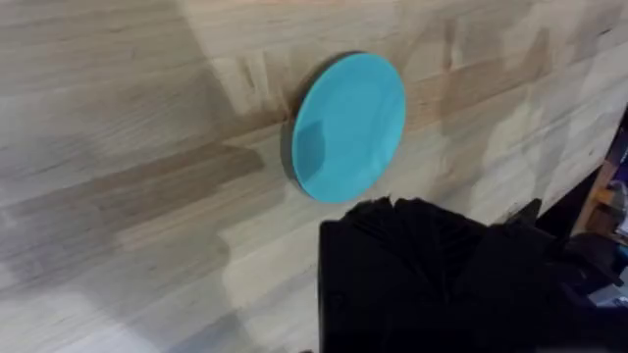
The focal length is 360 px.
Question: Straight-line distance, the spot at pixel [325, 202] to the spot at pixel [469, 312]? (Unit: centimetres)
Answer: about 18.3 cm

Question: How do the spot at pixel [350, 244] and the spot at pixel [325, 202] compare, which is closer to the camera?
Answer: the spot at pixel [350, 244]

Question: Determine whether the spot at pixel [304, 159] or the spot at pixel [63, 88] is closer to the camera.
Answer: the spot at pixel [63, 88]

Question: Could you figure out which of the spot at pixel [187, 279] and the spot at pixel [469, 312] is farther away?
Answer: the spot at pixel [187, 279]

